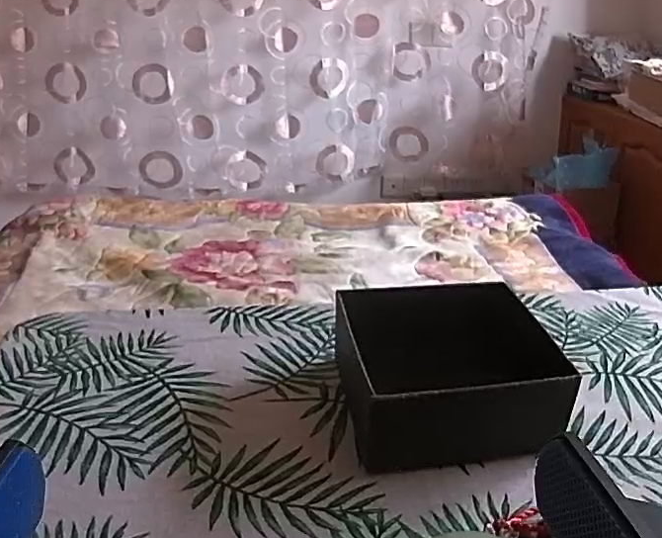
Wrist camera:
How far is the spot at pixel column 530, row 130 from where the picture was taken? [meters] Roughly 2.30 metres
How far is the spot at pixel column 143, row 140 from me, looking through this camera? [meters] Roughly 2.12 metres
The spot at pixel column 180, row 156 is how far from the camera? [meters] Roughly 2.17 metres
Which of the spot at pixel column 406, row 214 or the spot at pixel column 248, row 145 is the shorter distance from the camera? The spot at pixel column 406, row 214
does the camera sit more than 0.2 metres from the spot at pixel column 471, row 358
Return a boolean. True
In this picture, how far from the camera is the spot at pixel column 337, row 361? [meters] Roughly 0.43 metres
